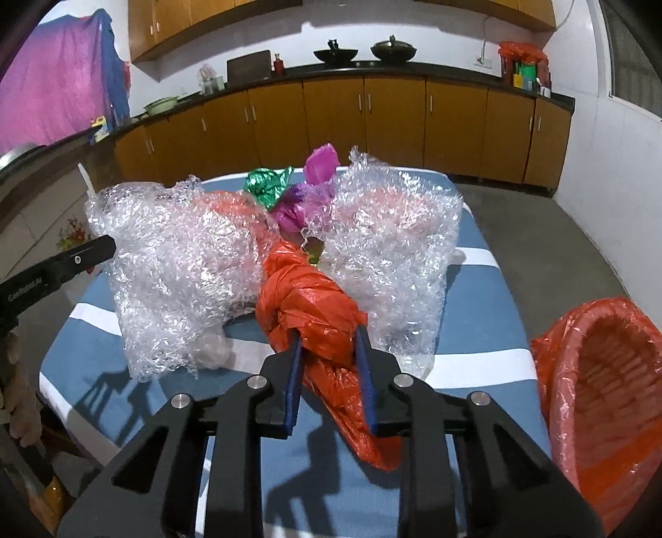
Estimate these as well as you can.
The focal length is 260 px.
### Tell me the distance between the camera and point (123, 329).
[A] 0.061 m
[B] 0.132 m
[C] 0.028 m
B

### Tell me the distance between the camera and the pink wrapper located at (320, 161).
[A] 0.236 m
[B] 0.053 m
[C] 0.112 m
A

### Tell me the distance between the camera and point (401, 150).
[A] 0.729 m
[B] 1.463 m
B

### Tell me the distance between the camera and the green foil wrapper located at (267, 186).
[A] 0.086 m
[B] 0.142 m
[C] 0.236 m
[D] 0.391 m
C

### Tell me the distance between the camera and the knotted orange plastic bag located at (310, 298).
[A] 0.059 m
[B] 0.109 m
B

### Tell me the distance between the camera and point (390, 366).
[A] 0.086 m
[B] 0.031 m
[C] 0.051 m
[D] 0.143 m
A

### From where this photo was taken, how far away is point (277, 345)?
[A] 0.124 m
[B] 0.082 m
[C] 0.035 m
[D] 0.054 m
A

